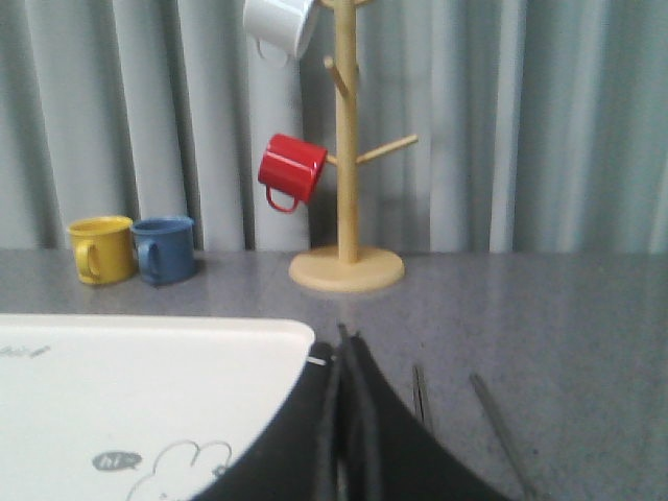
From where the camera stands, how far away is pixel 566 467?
32.2cm

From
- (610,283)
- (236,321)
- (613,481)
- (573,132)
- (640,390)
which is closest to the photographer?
(613,481)

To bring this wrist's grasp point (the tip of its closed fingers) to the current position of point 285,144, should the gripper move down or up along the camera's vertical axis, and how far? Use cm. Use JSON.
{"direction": "up", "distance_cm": 14.6}

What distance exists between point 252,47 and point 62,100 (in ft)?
0.897

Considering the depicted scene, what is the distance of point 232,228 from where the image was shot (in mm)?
758

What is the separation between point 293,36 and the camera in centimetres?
54.9

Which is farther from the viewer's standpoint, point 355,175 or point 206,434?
point 355,175

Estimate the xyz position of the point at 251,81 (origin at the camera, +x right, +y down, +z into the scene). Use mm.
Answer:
(-109, -214, 705)

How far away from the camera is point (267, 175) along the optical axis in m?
0.626

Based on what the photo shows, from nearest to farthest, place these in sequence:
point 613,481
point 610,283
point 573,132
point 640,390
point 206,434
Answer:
point 613,481, point 206,434, point 640,390, point 610,283, point 573,132

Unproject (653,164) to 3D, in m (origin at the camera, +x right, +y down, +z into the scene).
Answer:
(0.427, -0.098, 0.684)

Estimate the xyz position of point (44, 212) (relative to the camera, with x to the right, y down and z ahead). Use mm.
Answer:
(-437, -40, 790)

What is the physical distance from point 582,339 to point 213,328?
1.142 ft

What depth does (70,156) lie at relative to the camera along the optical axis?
2.416 ft

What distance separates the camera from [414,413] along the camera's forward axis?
0.376m

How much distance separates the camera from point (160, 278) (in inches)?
24.82

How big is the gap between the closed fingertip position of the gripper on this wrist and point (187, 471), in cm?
25.4

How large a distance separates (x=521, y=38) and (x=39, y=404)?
638mm

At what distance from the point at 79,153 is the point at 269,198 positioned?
297 millimetres

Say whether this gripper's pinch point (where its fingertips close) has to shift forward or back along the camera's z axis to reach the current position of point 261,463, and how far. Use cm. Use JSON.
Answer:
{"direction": "back", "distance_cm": 4.7}

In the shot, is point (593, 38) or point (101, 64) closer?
point (593, 38)

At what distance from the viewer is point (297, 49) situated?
1.851 feet

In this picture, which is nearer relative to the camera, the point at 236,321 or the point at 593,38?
the point at 236,321

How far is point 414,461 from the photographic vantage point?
0.068 metres

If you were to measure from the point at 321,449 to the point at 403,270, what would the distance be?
1.908ft

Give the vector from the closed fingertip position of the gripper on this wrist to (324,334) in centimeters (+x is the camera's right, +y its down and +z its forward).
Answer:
(-0.9, 6.1, 38.2)

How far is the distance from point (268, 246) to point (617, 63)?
52.2cm
